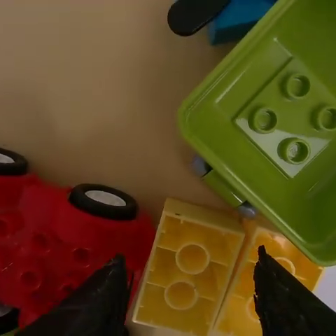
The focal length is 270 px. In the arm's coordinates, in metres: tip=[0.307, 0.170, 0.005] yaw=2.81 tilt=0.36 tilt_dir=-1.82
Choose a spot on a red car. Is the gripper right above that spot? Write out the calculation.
Red car: at (43, 245)
Going straight down, the gripper lands at: (189, 262)
Gap right in the image ≈ -0.054 m
Gap up in the image ≈ 0.006 m
Image right, in the arm's axes = (cos(yaw), sin(yaw)) = (cos(2.81), sin(2.81)) = (-0.946, 0.326)
Image up, in the arm's axes = (-sin(yaw), cos(yaw)) = (-0.326, -0.946)
Move = gap right * image right + gap up * image up = -0.054 * (-0.946, 0.326) + 0.006 * (-0.326, -0.946) = (0.049, -0.023) m
Goal = tip + move = (0.307, 0.170) + (0.049, -0.023) = (0.356, 0.147) m
Distance to move = sqrt(0.049^2 + (-0.023)^2) = 0.054 m
Lined up (within 0.02 m)? 0.054 >= 0.02, so no
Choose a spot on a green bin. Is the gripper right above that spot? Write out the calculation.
Green bin: at (294, 143)
Going straight down, the gripper lands at: (189, 262)
Gap right in the image ≈ 0.039 m
Gap up in the image ≈ 0.043 m
Image right, in the arm's axes = (cos(yaw), sin(yaw)) = (cos(2.81), sin(2.81)) = (-0.946, 0.326)
Image up, in the arm's axes = (-sin(yaw), cos(yaw)) = (-0.326, -0.946)
Move = gap right * image right + gap up * image up = 0.039 * (-0.946, 0.326) + 0.043 * (-0.326, -0.946) = (-0.051, -0.028) m
Goal = tip + move = (0.307, 0.170) + (-0.051, -0.028) = (0.256, 0.142) m
Distance to move = sqrt((-0.051)^2 + (-0.028)^2) = 0.058 m
Lined up (within 0.02 m)? 0.058 >= 0.02, so no
